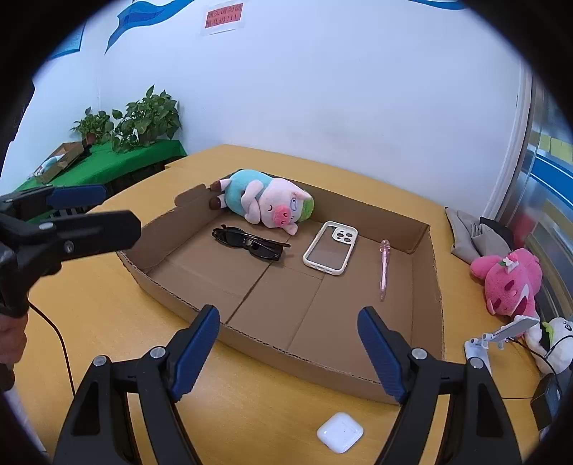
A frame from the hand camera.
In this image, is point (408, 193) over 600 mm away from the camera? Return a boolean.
True
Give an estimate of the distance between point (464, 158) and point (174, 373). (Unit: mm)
999 mm
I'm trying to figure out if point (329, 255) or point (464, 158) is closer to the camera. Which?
Point (329, 255)
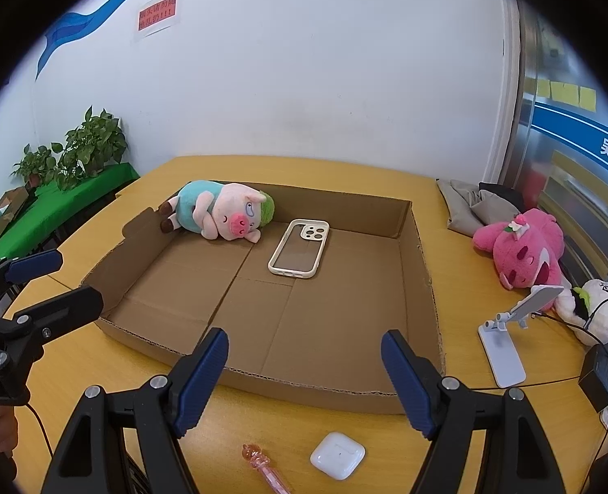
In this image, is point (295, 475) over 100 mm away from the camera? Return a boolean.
True
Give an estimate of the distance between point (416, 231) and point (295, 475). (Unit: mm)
345 mm
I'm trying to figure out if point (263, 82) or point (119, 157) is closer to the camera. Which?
Point (263, 82)
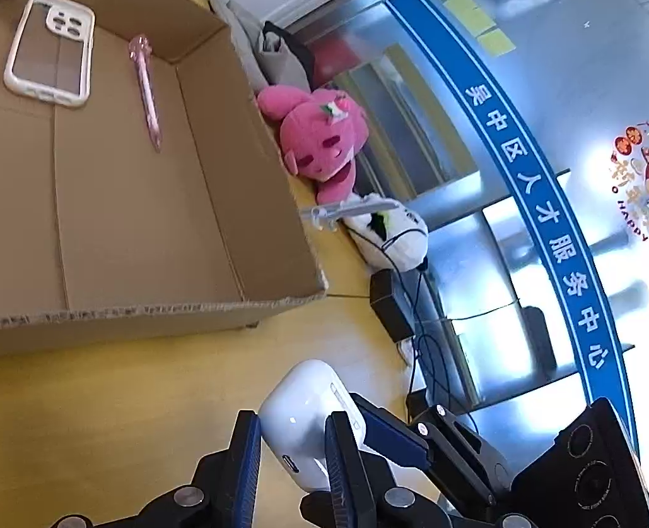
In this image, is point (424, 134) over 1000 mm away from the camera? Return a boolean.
False
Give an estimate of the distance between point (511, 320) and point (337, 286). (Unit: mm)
426 mm
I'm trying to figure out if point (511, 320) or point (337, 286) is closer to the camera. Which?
Point (337, 286)
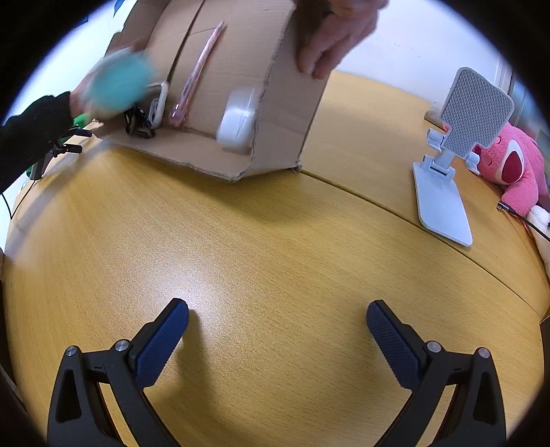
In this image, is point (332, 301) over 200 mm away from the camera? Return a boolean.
False
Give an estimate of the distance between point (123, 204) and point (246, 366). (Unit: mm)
179 mm
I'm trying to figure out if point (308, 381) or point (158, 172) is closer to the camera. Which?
Point (308, 381)
